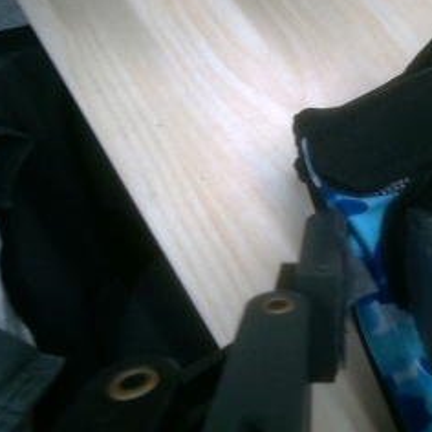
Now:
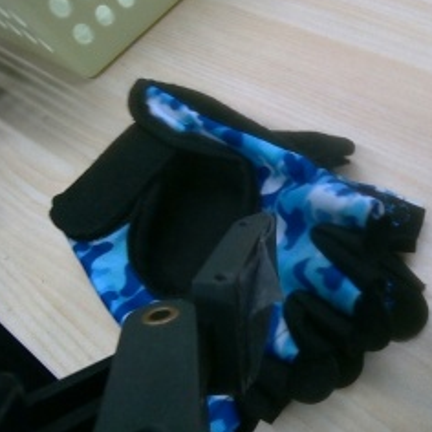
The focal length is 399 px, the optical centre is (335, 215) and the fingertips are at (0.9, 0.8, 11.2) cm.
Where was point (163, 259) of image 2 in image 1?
[407, 251]
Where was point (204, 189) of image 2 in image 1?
out of view
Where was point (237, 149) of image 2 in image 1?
out of view
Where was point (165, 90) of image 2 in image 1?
out of view
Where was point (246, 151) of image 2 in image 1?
out of view
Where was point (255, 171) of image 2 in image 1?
out of view
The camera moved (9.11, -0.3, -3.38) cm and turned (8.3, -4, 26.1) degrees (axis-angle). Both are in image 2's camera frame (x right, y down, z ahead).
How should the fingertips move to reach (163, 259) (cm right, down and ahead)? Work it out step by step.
Same point in image 1: (407, 251)
Lens distortion: small
With the camera's turn undone = (407, 251) rotated by (-8.3, 4, -26.1) degrees = (459, 266)
Shift in x = 459 - 163 = 296 px
Pixels from centre = 459 - 335 = 124 px
Depth = (focal length * move right - pixels from centre * move ahead) / shift = (399 * 9.11 - 124 * (-3.38)) / 296 = (3634.89 - (-419.12)) / 296 = 4054.01 / 296 = 13.7 cm
Right of the camera = (x - centre x) * depth / focal length = (163 - 335) * 13.7 / 399 = -5.9 cm
Down from the camera = (y - centre y) * depth / focal length = (259 - 215) * 13.7 / 399 = 1.5 cm
From the fingertips = (right, down, depth) - fingertips = (-5.9, 1.5, 13.7) - (0.9, 0.8, 11.2) = (-6.8, 0.7, 2.5) cm
Between the fingers? no
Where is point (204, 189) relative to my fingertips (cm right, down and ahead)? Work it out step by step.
Same point in image 1: out of view, so can't triangulate
Depth by eye ~ 14.5 cm
Right of the camera = (x - centre x) * depth / focal length = (204 - 335) * 14.5 / 399 = -4.8 cm
Down from the camera = (y - centre y) * depth / focal length = (189 - 215) * 14.5 / 399 = -0.9 cm
From the fingertips = (right, down, depth) - fingertips = (-4.8, -0.9, 14.5) - (0.9, 0.8, 11.2) = (-5.7, -1.7, 3.3) cm
Between the fingers? no
